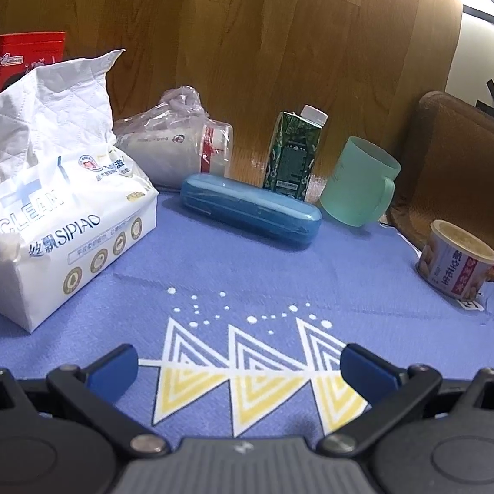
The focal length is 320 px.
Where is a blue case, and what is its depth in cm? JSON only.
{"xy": [248, 207], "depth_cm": 30.0}
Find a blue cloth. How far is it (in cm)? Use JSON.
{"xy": [248, 366], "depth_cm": 17.2}
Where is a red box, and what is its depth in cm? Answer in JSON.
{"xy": [12, 56], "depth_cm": 21.6}
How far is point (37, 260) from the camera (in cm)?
13.8
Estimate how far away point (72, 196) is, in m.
0.175
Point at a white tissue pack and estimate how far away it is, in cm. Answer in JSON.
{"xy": [67, 201], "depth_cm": 17.0}
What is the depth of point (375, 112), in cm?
41.9
